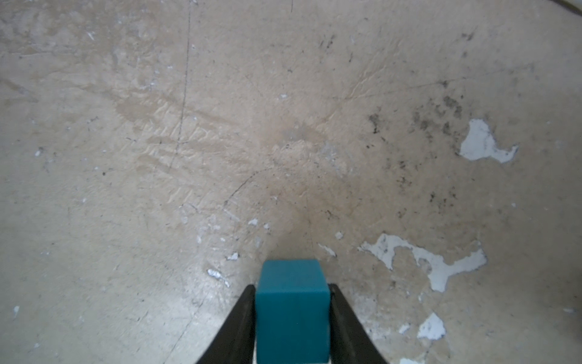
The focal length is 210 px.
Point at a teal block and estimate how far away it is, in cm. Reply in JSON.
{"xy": [292, 297], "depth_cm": 7.9}
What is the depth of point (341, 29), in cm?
10.7
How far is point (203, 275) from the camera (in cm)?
10.8
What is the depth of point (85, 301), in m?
0.107
